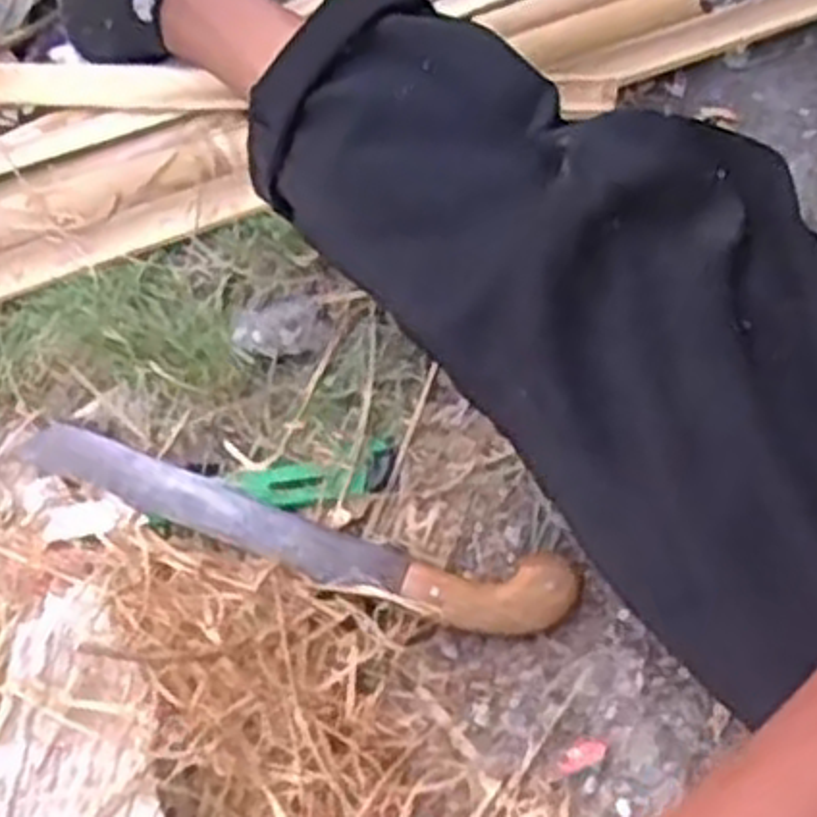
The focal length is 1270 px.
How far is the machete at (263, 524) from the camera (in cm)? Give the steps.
Opposite edges: (22, 457), (574, 605)
Physical span ≈ 31.8 cm
Span in the image = sqrt((574 - 22)^2 + (605 - 457)^2) = 571 px
Distance from the camera = focal length * physical span / span in the image = 1270 * 31.8 / 571 = 70.7 cm
